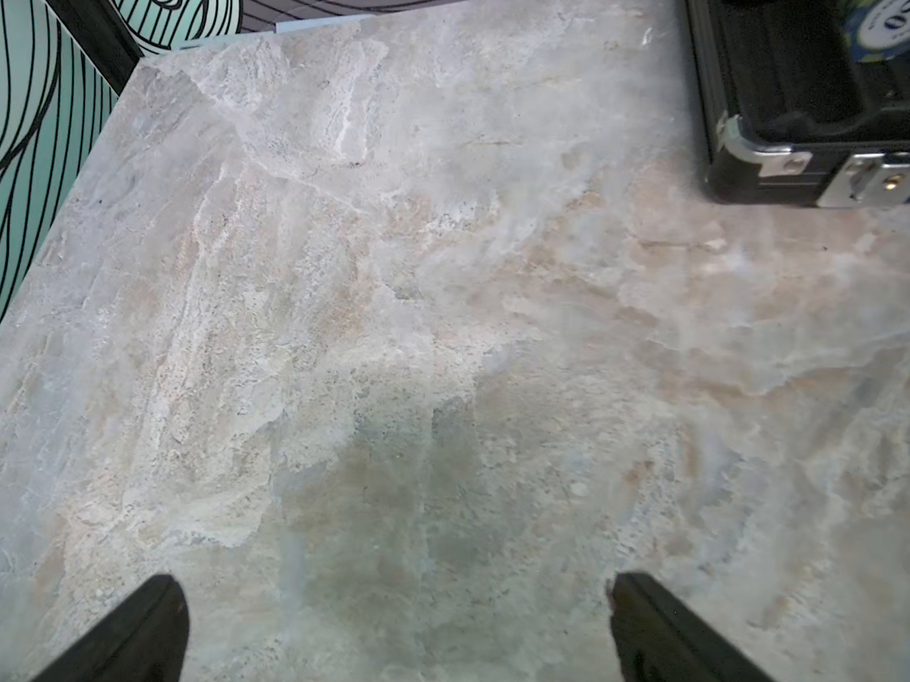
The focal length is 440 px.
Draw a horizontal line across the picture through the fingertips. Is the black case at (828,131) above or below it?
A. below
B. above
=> B.
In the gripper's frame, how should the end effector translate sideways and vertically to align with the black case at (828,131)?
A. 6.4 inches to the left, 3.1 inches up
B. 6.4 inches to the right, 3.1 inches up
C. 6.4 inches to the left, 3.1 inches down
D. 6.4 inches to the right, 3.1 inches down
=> B.
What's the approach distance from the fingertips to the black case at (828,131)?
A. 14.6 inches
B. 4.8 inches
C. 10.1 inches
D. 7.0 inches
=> B.
